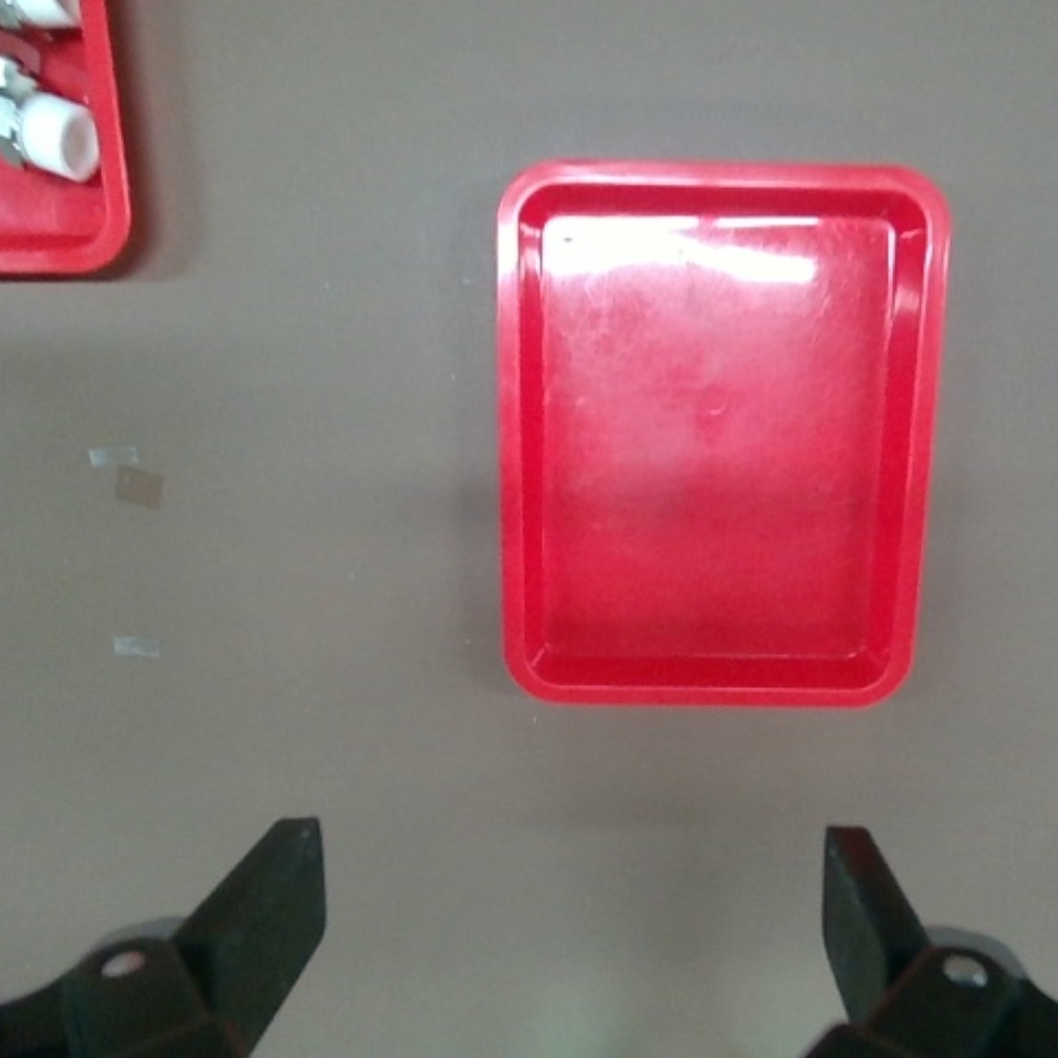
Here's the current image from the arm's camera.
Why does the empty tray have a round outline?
It isn't round; it's rectangular with rounded corners.
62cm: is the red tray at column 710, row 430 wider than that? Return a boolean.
false
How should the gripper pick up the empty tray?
Grip it firmly by its raised rim and keep it level as you lift.
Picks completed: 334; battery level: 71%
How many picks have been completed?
334 picks have been completed.
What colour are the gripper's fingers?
The gripper's fingers are black.
